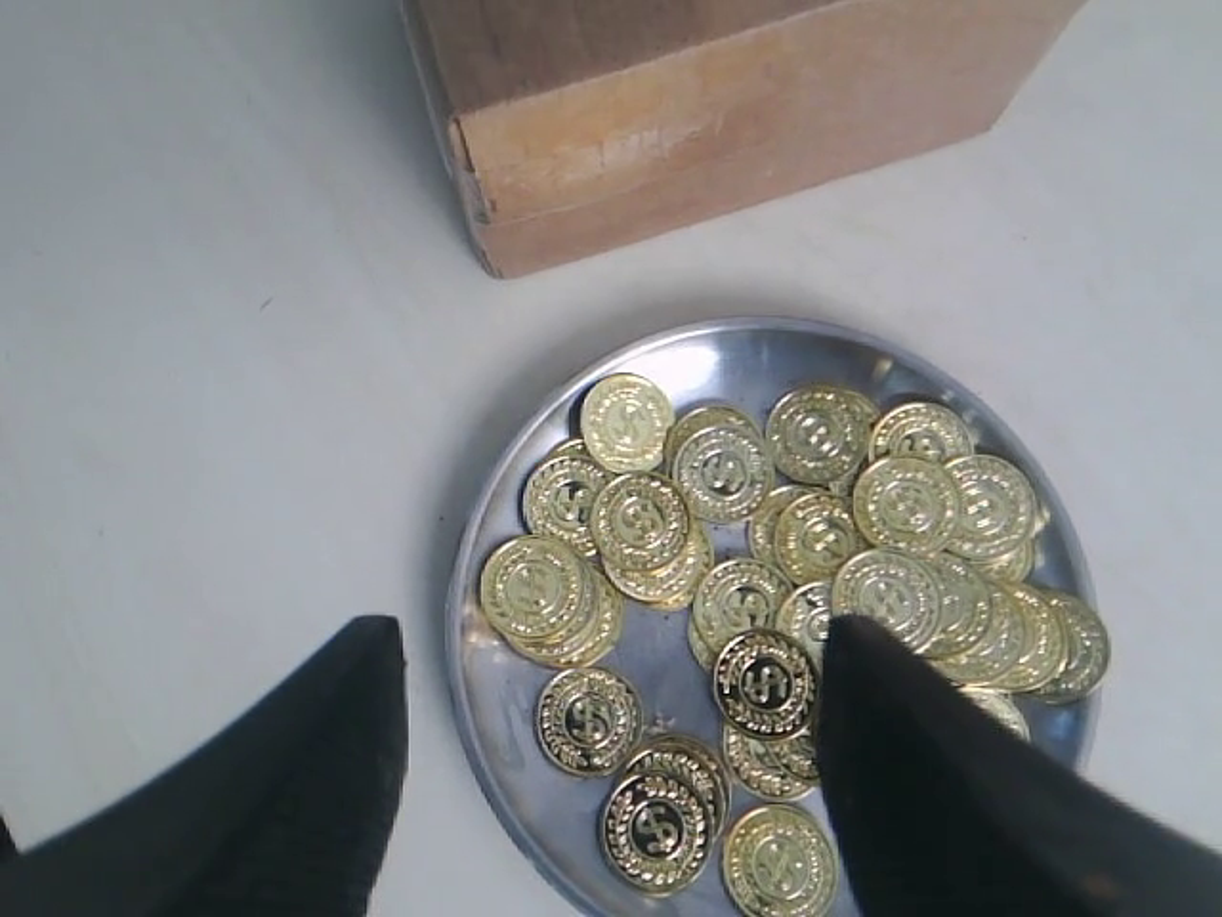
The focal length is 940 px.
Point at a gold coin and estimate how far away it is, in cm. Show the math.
Pixel: (625, 409)
Edges: (627, 375), (627, 470)
Size in the image = 470 - 375 = 95 px
Actual size: about 3.3 cm
Depth = focal length * actual size / size in the image = 940 * 3.3 / 95 = 32.7 cm
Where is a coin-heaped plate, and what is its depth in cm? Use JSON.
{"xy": [745, 362], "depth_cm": 32.8}
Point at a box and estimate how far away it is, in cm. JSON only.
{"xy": [604, 125], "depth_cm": 26.5}
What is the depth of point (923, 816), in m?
0.09
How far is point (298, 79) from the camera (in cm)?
37.3
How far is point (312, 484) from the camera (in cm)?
33.0
